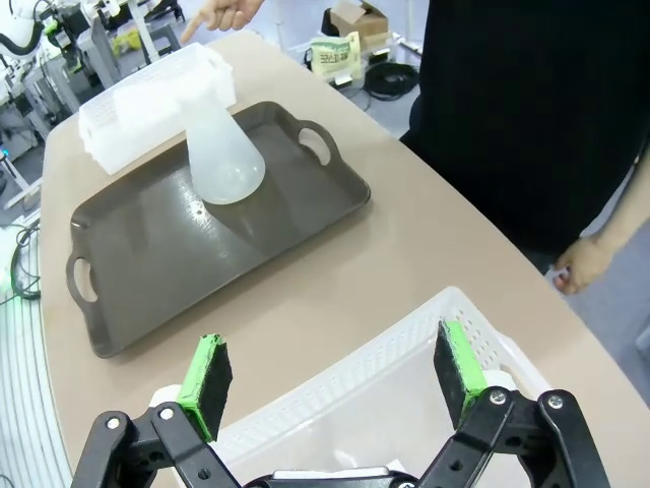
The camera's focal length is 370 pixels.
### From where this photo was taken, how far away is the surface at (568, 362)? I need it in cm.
About 31.8cm

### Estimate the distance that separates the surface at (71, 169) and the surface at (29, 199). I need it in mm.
About 2111mm

